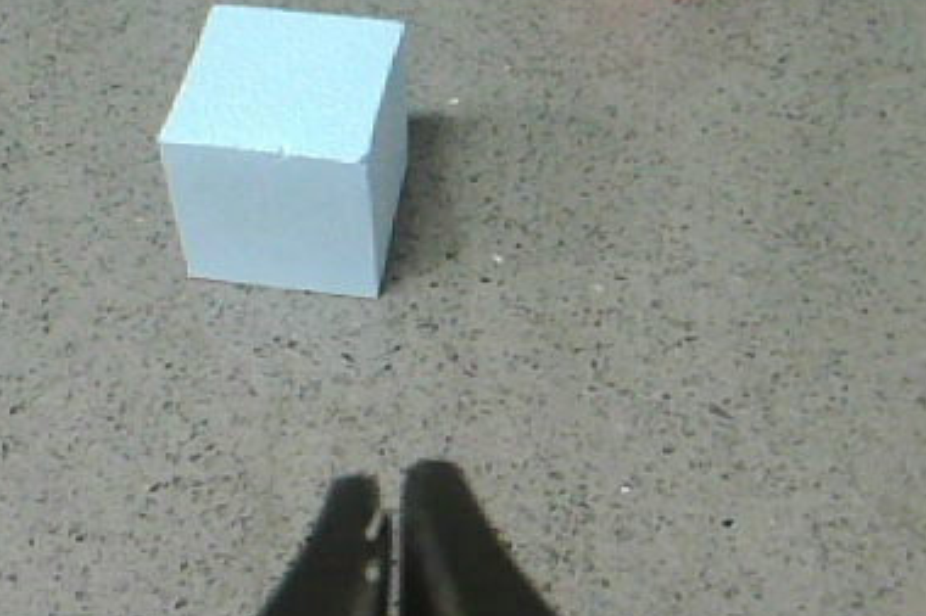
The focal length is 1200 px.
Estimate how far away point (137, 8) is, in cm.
46.1
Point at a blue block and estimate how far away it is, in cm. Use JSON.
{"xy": [283, 137], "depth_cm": 32.6}
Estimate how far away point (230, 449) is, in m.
0.333
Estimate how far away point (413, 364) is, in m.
0.348
